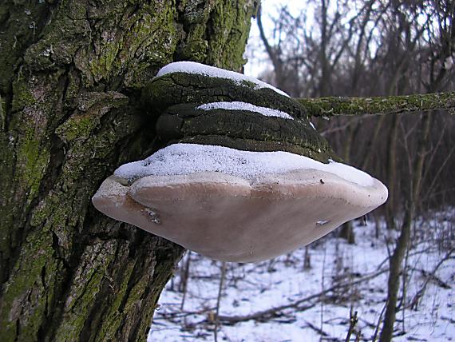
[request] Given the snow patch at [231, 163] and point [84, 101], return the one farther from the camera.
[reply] point [84, 101]
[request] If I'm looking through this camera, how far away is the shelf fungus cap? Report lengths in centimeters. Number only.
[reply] 44.4
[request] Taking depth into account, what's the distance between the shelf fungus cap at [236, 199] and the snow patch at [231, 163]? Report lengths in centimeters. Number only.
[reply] 4.0
